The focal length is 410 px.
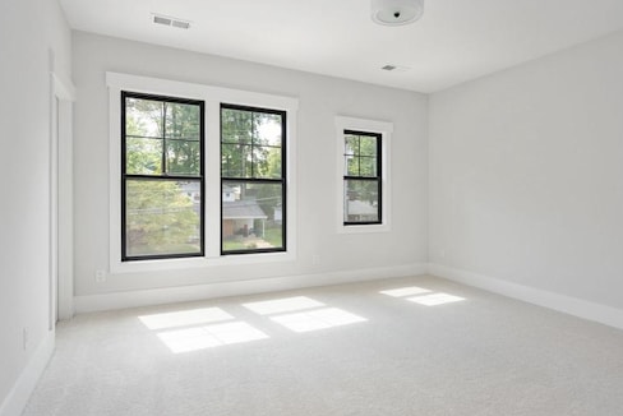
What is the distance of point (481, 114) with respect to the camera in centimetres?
529

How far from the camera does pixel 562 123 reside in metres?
4.30

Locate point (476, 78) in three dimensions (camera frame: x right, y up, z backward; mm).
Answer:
(2232, 1750, -5337)

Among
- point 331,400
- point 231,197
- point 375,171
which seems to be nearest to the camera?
point 331,400

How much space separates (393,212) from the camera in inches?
237

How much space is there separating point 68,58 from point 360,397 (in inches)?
155

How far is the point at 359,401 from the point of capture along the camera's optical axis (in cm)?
247

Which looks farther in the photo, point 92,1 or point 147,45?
point 147,45

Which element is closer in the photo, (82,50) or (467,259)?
(82,50)

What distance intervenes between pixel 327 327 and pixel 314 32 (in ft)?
9.40

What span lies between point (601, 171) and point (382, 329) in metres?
2.70

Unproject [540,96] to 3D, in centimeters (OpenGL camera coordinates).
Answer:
(262, 128, -451)

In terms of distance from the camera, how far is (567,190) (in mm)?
4288

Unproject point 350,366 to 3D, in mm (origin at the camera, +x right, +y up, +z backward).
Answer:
(284, -1140, -2964)

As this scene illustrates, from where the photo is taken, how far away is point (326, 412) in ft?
7.70

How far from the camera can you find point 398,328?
3.79 metres

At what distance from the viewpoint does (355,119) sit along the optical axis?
561 cm

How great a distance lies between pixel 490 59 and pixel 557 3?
1.36 m

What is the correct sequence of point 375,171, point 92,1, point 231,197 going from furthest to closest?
1. point 375,171
2. point 231,197
3. point 92,1

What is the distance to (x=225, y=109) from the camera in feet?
15.9

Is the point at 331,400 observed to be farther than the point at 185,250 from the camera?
No

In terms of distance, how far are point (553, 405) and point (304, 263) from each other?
3.32 metres

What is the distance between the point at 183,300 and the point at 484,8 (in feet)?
13.7
